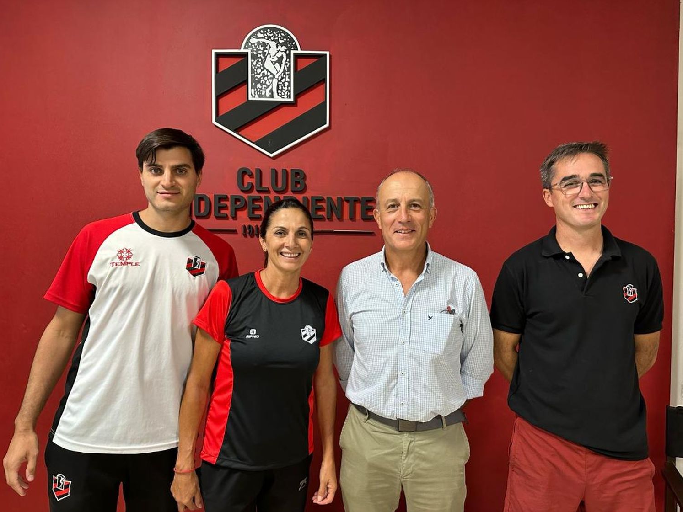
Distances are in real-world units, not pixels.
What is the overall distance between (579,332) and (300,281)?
1030mm

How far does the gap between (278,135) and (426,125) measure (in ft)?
2.42

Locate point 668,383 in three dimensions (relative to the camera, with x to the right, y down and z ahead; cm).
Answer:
(166, 65, 222)

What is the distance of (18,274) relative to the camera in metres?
2.19

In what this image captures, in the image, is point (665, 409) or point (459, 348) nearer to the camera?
point (459, 348)

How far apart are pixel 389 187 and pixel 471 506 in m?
1.77

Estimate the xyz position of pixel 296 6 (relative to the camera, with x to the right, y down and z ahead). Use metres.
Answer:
(-0.22, -1.23, 2.15)

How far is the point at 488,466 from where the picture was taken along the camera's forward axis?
2.27m

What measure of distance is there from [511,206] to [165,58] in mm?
1874

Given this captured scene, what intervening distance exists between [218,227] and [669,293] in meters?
2.29

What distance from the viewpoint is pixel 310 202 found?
7.22ft

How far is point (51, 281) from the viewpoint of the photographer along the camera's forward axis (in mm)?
2196

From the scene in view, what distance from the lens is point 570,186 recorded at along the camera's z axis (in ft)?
5.20

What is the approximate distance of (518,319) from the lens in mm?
1703

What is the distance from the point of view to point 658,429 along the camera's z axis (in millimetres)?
2219

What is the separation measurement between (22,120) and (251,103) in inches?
44.8

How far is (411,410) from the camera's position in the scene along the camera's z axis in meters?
1.59

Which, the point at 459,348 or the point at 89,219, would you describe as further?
the point at 89,219

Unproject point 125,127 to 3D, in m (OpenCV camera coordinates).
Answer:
(-1.08, -0.64, 2.18)

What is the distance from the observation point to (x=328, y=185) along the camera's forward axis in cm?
221

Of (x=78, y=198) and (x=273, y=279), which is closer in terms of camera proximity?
(x=273, y=279)
